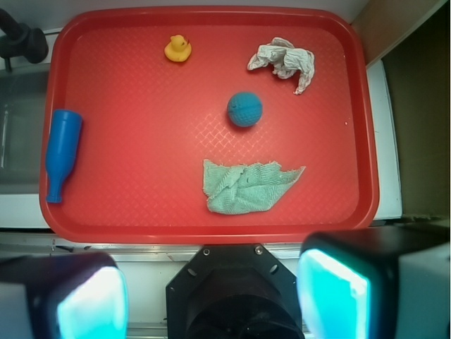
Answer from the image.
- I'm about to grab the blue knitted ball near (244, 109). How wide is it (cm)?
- I'd put it at 4.1 cm.
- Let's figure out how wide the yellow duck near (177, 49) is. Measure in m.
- Just about 0.033 m.
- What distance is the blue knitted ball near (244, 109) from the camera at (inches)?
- Roughly 10.7 in from the viewpoint.
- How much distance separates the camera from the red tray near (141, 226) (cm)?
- The red tray near (141, 226) sits about 28.6 cm away.
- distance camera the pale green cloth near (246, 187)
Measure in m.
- Around 0.278 m.
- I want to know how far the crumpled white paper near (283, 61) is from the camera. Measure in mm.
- The depth is 289 mm.
